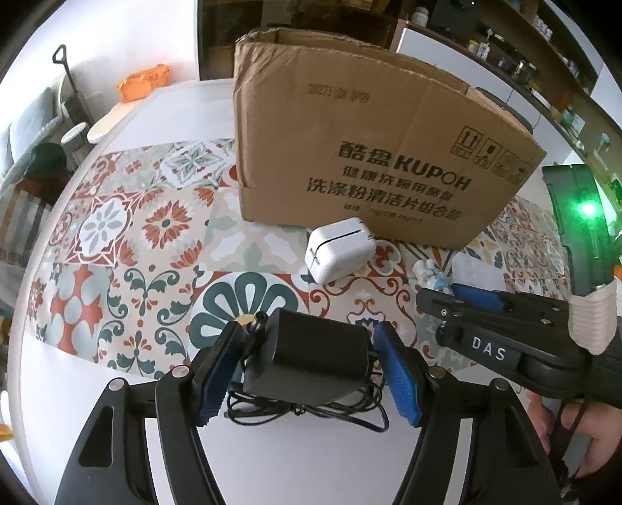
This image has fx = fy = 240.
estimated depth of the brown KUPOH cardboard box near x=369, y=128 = 119 mm
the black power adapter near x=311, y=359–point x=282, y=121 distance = 123 mm
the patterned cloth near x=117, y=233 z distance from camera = 186 mm
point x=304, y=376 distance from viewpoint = 89 mm
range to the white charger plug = 157 mm
